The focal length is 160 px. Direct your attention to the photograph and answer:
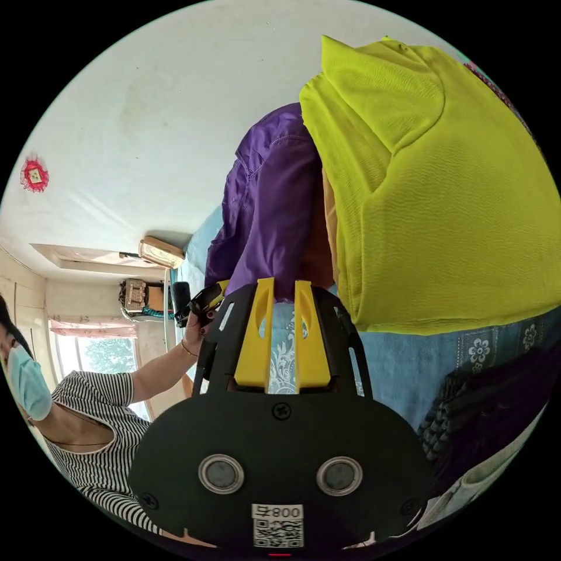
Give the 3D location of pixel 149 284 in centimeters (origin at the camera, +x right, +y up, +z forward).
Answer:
(-256.7, -0.1, 253.9)

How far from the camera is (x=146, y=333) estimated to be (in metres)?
2.852

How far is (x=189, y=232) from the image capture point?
967 mm

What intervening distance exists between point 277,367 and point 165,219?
3.163ft

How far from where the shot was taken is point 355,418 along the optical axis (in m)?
0.041

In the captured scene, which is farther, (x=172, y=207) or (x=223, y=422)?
(x=172, y=207)

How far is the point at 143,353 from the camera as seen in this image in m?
2.739

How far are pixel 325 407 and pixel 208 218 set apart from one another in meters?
1.000

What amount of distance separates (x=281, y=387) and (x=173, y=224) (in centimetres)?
102.9

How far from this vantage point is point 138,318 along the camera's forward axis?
7.801 ft

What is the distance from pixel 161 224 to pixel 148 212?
0.472ft

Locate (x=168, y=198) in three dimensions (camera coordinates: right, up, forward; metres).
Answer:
(-0.535, 0.406, 0.595)

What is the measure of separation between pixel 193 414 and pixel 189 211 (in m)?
0.938

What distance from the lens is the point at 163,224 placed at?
31.61 inches

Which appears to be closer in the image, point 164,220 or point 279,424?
point 279,424

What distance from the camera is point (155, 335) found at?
9.798ft

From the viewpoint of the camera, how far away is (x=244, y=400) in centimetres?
4.7

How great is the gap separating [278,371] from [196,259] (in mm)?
930

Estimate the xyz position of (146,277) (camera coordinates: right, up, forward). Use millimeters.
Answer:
(-2340, 120, 2253)

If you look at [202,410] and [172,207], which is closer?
[202,410]

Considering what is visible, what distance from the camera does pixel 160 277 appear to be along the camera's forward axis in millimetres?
2386
